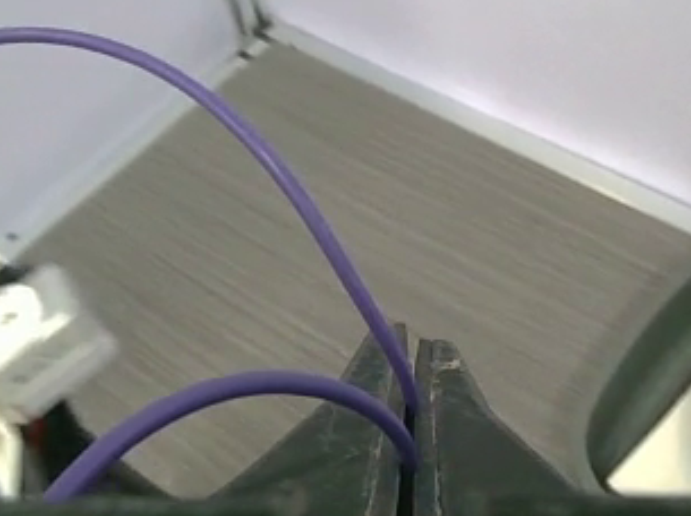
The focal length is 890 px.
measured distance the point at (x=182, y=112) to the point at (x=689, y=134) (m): 0.445
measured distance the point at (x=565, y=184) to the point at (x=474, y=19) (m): 0.151
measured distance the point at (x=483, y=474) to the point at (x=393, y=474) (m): 0.009
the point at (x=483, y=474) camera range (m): 0.085
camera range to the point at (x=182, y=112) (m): 0.822
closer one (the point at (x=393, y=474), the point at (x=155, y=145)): point at (x=393, y=474)
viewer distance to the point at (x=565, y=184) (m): 0.700
